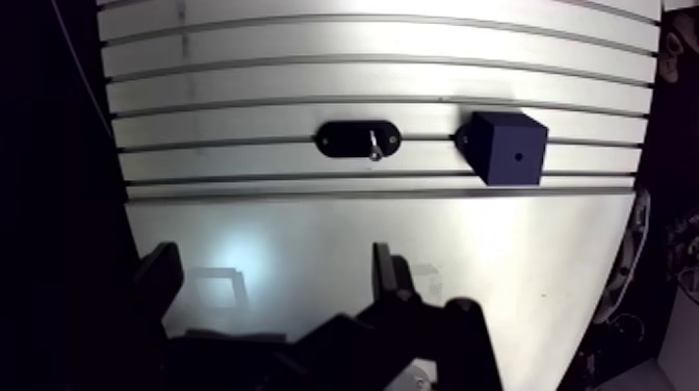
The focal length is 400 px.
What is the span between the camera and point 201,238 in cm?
53.7

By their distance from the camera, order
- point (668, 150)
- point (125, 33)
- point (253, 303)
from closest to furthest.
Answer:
point (125, 33) < point (253, 303) < point (668, 150)

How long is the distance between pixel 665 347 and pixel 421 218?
9.453 feet

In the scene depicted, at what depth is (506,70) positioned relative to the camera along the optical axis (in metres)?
0.46

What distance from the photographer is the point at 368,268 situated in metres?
0.58

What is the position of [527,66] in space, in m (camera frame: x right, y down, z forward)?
(0.240, -0.185, 0.462)

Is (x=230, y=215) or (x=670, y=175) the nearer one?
(x=230, y=215)

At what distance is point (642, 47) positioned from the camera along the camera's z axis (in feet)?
1.43

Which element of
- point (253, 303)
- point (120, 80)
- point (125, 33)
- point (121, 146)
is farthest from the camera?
point (253, 303)

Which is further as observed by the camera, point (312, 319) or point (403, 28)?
point (312, 319)

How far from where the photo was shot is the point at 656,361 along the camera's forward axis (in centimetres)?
220.2

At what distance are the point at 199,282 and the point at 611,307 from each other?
0.74 meters

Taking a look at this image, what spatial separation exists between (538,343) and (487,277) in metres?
0.23

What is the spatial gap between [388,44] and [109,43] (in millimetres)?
361

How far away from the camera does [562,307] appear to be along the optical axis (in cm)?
62.9

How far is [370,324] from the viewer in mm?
106

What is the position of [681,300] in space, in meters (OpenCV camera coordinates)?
(2.182, 0.608, 1.845)

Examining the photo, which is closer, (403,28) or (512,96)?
(403,28)

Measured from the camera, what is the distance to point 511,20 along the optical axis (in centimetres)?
42.8

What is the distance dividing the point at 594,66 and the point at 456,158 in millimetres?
249

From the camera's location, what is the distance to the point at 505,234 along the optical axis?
0.56 meters

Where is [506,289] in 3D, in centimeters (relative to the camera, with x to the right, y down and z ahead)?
(26.2, 13.6, 60.5)

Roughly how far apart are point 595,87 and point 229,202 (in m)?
0.54
